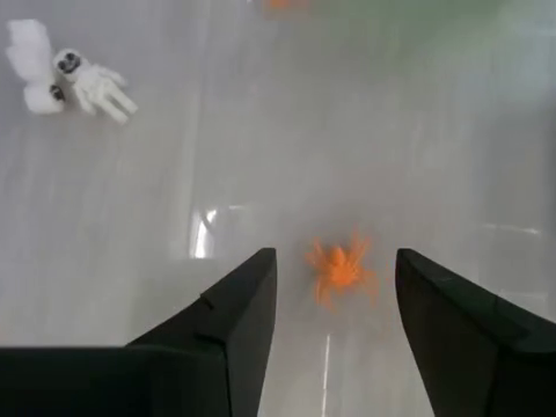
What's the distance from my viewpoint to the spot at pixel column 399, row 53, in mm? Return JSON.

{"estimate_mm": 166}

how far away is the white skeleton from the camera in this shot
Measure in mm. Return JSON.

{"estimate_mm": 154}

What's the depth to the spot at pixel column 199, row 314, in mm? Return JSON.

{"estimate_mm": 69}

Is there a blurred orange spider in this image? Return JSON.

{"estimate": true}

